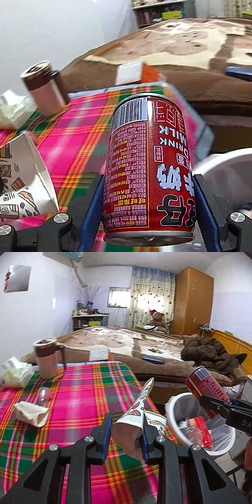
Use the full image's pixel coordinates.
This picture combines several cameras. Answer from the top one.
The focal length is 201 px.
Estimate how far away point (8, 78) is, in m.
1.180
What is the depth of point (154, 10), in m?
2.254
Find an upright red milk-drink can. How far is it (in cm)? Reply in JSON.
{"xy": [151, 174], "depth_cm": 9.0}
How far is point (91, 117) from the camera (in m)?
0.431
